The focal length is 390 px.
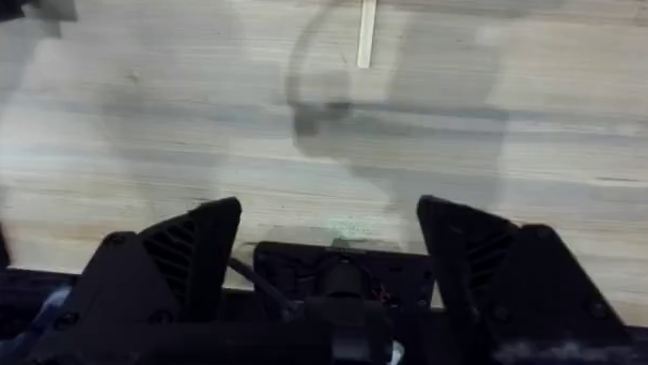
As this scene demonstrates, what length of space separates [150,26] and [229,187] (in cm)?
16.9

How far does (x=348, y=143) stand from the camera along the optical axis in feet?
1.264

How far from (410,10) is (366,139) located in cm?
12.1

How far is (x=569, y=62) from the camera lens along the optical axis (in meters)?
0.343

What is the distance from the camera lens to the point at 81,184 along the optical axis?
42.1 cm

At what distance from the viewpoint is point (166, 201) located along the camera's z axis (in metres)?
0.423

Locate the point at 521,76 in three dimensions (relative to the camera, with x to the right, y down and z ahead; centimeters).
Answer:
(17.7, -9.5, 35.0)

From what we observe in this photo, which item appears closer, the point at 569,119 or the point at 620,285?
the point at 569,119

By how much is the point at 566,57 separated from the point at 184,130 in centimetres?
36.0

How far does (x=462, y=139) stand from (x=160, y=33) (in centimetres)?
29.8

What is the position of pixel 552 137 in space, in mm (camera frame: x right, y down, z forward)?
(216, -43, 369)

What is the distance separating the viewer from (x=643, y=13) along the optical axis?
0.324m

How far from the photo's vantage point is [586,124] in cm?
36.3

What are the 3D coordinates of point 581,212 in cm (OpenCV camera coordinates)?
(26.2, 3.1, 39.8)

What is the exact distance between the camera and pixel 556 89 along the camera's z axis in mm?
352

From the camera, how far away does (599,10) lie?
1.066ft

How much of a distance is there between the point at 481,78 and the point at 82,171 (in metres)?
0.412

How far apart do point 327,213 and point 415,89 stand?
155 millimetres

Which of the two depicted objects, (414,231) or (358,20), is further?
(414,231)

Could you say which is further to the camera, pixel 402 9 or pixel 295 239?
pixel 295 239

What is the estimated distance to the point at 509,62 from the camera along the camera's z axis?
34.6 centimetres

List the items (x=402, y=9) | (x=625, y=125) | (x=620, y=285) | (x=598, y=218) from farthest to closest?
(x=620, y=285), (x=598, y=218), (x=625, y=125), (x=402, y=9)

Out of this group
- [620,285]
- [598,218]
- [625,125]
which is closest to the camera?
[625,125]
